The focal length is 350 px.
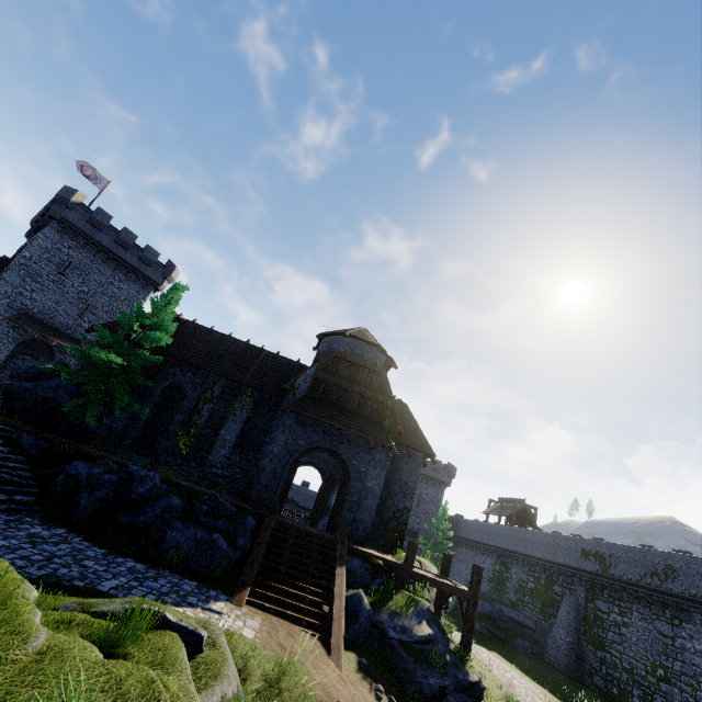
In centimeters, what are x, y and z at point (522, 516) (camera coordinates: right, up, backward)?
(2221, -2136, -4541)

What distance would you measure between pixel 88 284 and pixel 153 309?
19705 mm

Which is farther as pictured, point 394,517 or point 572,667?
point 572,667

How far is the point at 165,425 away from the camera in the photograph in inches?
800

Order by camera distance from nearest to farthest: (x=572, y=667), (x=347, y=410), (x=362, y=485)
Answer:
(x=362, y=485)
(x=347, y=410)
(x=572, y=667)

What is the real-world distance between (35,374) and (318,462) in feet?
62.6

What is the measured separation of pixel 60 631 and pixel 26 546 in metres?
4.90

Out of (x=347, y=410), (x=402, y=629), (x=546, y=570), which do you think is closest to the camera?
(x=402, y=629)

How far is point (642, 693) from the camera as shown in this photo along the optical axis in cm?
2341

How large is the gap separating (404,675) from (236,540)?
7.05 m

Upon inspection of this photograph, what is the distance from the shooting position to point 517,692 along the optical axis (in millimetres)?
18250

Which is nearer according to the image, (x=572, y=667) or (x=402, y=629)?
(x=402, y=629)

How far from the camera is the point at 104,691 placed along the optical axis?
12.4 ft

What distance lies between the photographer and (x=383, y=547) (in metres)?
19.7

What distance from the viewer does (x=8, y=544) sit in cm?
830

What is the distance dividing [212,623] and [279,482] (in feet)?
32.5

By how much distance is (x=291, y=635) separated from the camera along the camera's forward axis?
9430 mm

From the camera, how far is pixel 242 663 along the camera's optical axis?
737 centimetres

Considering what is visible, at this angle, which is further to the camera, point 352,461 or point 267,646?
point 352,461

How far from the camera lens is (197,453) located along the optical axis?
1975 centimetres

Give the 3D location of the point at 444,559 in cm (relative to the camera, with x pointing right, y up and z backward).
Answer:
(470, -1047, -1759)

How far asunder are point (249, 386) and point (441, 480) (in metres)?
41.7

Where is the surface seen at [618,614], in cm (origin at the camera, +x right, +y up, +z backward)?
(2036, -2010, -2675)
